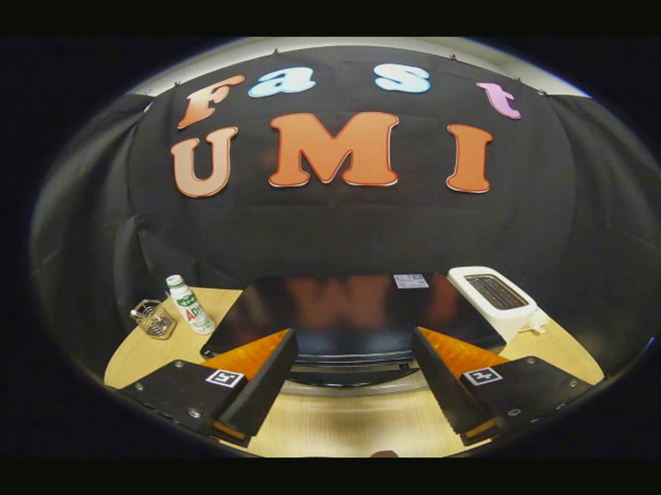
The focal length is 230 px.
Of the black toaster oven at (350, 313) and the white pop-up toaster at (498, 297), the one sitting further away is the white pop-up toaster.
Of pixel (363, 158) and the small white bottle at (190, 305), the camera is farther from pixel (363, 158).
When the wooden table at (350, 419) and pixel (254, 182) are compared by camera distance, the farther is pixel (254, 182).
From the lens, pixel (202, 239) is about 75.0 cm away.
